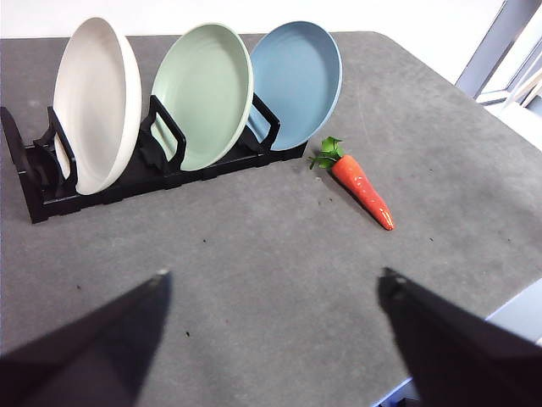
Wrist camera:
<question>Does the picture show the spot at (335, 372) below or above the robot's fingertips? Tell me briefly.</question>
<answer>In the picture, the spot at (335, 372) is below the robot's fingertips.</answer>
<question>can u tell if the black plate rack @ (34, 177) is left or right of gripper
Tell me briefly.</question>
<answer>I'd say left.</answer>
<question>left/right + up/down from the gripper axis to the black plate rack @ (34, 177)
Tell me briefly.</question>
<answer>Move 0.262 meters to the left and 0.047 meters down.</answer>
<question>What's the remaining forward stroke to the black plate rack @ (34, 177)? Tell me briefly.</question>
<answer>The black plate rack @ (34, 177) is 0.286 meters ahead.</answer>
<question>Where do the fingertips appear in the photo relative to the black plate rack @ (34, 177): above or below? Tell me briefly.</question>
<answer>The fingertips appear below the black plate rack @ (34, 177) in the photo.</answer>
